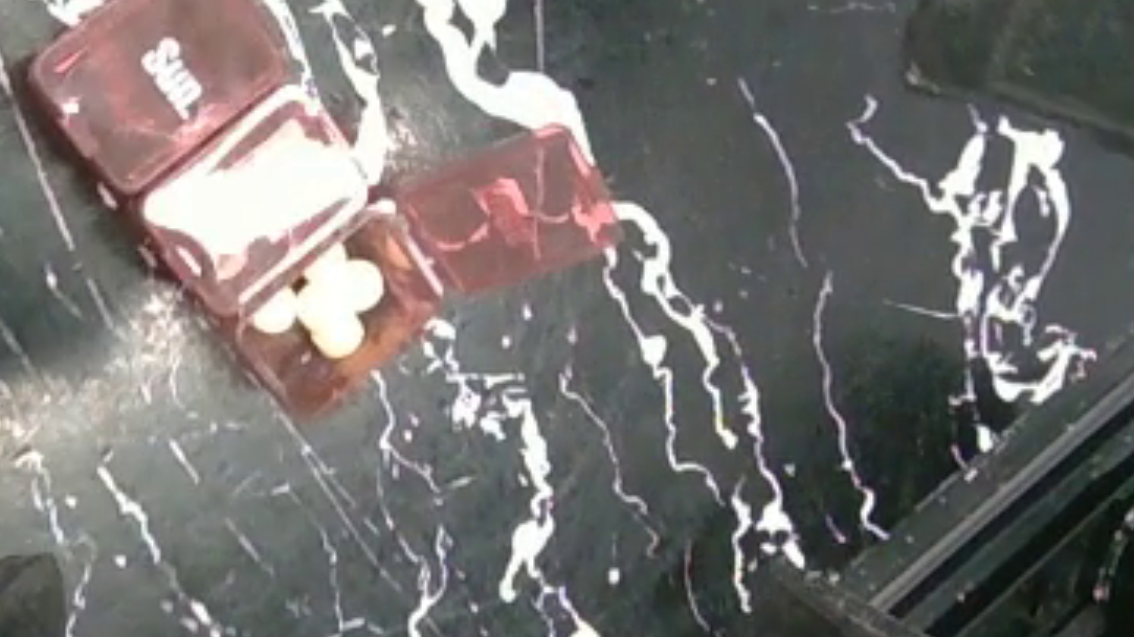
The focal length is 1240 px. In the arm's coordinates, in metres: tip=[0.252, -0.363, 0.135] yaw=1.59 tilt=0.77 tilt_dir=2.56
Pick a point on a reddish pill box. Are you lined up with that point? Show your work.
Reddish pill box: at (161, 70)
Going straight down, the gripper lands at: (129, 394)
Gap right in the image ≈ 0.001 m
Gap up in the image ≈ 0.062 m
Image right, in the arm's axes = (cos(yaw), sin(yaw)) = (cos(1.59), sin(1.59)) = (-0.019, 1.000)
Image up, in the arm's axes = (-sin(yaw), cos(yaw)) = (-1.000, -0.019)
Move = gap right × image right + gap up × image up = 0.001 × (-0.019, 1.000) + 0.062 × (-1.000, -0.019) = (-0.062, 0.000) m
Target = tip + move = (0.252, -0.363) + (-0.062, 0.000) = (0.190, -0.363) m
Length of the move = √((-0.062)² + 0.000²) = 0.062 m
Lined up (within 0.02 m)? 0.062 ≥ 0.02, so no
